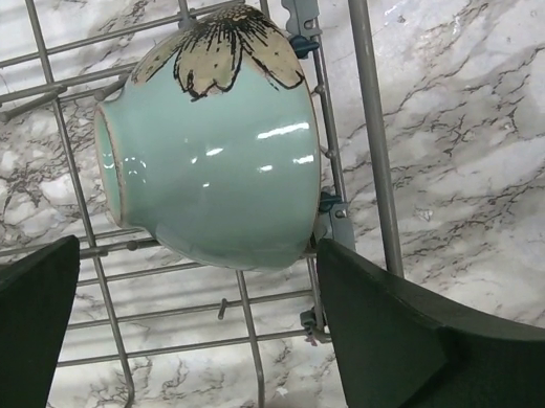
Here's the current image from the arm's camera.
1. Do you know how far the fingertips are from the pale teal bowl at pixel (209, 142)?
1.5 inches.
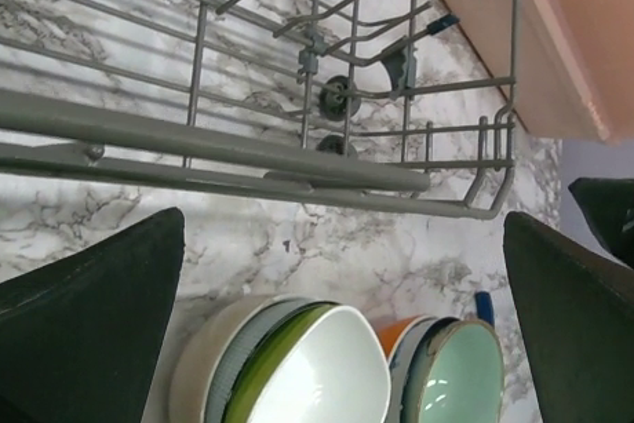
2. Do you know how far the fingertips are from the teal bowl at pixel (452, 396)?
13.8 inches.
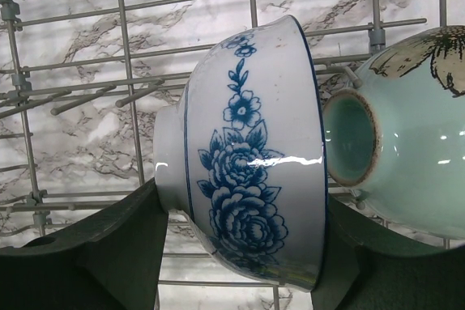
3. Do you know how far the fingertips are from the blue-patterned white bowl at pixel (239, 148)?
1.9 inches.
